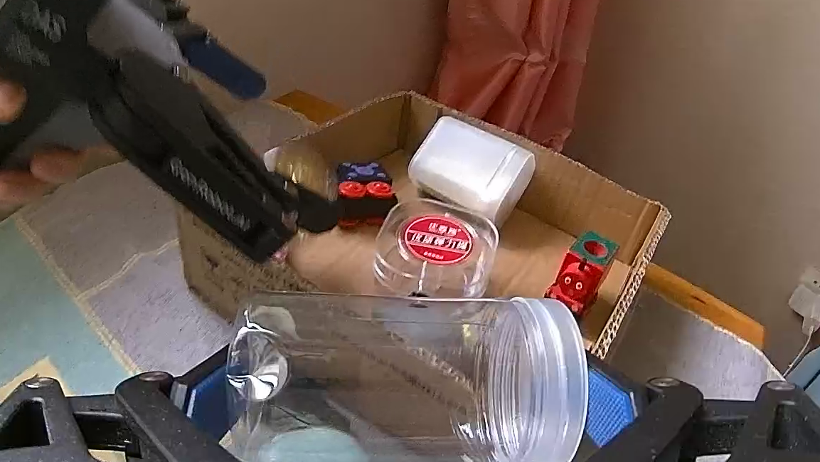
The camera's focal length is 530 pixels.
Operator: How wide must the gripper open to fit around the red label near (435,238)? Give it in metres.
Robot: 0.045 meters
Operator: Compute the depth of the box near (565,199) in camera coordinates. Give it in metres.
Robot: 0.428 meters
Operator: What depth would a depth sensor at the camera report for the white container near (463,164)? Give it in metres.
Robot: 0.413 meters
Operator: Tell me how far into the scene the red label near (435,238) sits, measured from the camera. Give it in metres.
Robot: 0.331 meters
